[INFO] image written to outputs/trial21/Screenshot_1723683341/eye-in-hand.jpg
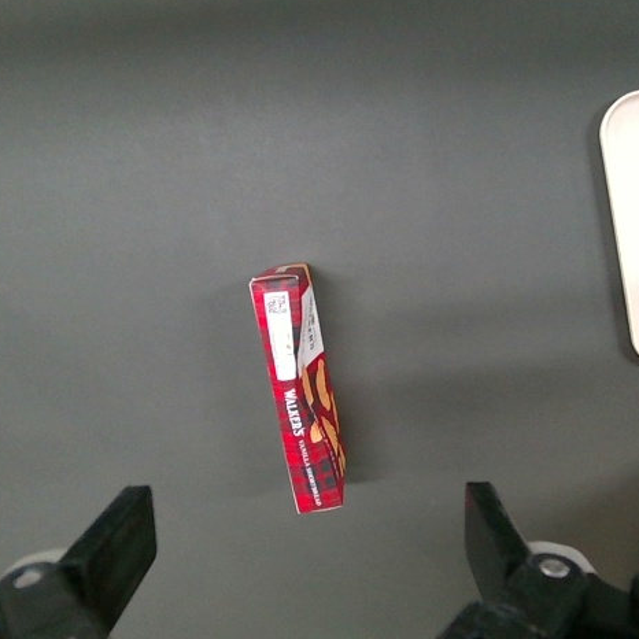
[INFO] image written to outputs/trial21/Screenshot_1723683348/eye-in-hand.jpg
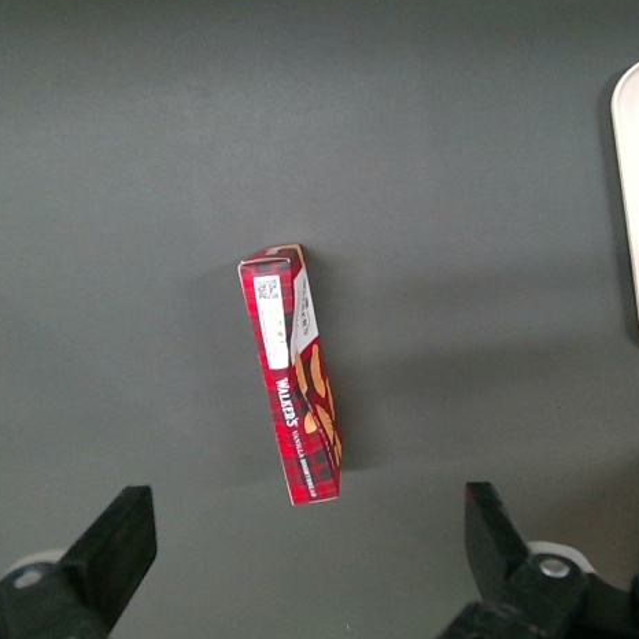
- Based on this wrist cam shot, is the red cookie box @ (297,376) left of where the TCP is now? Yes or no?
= yes
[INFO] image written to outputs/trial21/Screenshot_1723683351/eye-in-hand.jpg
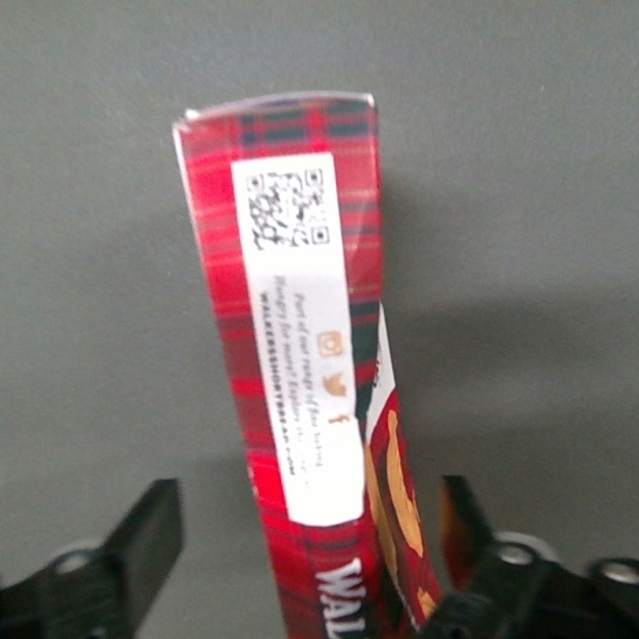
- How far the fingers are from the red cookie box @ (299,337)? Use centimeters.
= 7.7
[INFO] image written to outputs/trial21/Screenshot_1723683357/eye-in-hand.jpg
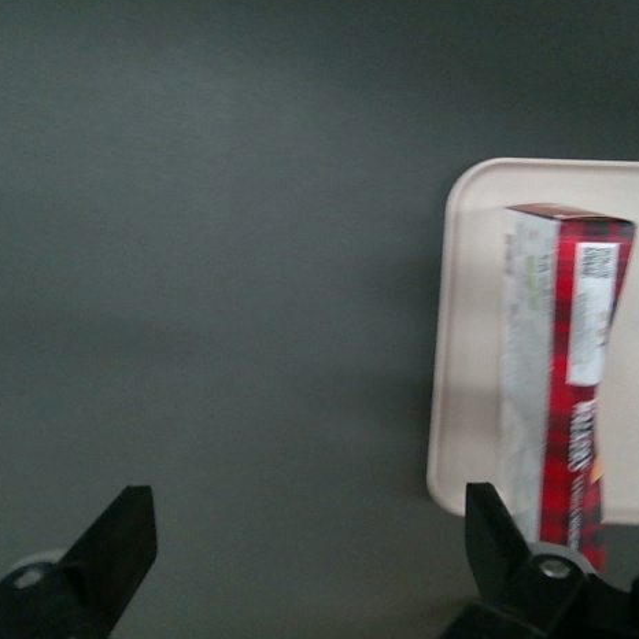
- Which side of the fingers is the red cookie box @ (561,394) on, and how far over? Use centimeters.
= 13.0 right
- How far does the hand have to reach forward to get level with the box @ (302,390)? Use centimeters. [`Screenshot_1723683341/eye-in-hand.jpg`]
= 28.7
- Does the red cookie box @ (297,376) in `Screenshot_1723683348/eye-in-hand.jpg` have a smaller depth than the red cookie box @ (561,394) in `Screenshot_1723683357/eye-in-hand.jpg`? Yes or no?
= no
